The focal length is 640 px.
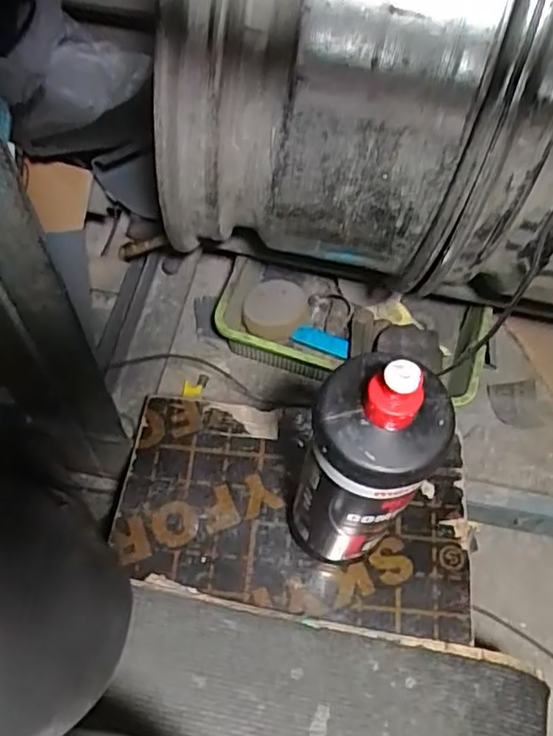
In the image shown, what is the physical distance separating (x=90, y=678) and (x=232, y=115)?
392 mm

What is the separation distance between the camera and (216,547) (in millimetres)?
550

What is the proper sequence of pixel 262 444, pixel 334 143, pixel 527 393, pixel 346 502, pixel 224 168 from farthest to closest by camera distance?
1. pixel 527 393
2. pixel 262 444
3. pixel 224 168
4. pixel 334 143
5. pixel 346 502

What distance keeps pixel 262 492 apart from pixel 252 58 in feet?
1.151

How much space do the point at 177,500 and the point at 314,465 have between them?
21.7 cm

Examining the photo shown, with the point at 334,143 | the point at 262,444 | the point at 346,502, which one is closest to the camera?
the point at 346,502

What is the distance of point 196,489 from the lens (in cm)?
57.9

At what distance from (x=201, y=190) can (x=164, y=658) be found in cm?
37.5

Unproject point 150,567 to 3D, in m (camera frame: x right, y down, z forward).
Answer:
(-0.107, 0.170, 0.539)

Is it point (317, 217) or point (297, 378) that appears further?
point (297, 378)

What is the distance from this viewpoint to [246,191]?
53.4cm

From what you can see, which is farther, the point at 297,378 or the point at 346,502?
the point at 297,378

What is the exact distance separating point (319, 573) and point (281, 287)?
0.415m

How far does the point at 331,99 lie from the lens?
49.7cm

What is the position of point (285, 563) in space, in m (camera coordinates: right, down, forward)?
(0.008, 0.169, 0.547)

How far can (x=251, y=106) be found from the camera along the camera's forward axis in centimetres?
47.3

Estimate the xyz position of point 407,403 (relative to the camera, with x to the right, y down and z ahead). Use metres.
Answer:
(0.068, 0.019, 0.336)

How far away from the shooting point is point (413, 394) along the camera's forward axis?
33.0cm

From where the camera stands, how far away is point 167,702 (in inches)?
18.99

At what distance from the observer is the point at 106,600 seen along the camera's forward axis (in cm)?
26.2

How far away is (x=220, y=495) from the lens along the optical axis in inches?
22.71

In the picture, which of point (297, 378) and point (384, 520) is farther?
point (297, 378)

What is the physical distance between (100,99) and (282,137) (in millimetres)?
670
